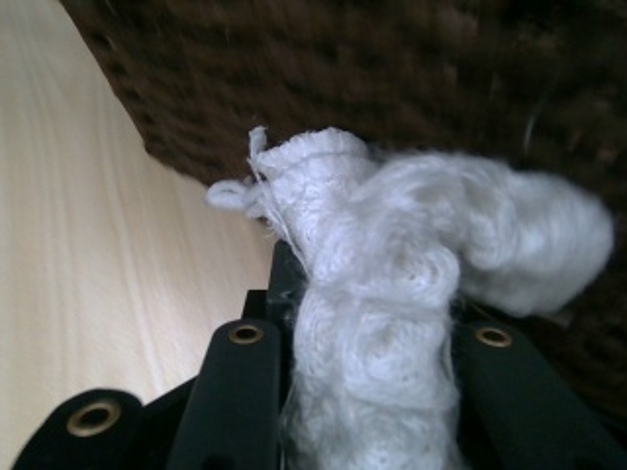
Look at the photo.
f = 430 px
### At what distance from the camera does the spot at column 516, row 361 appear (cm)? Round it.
7

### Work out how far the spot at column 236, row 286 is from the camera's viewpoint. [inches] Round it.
6

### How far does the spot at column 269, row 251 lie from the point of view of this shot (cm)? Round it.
16

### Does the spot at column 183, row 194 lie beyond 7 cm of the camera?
Yes

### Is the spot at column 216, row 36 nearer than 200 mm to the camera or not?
Yes

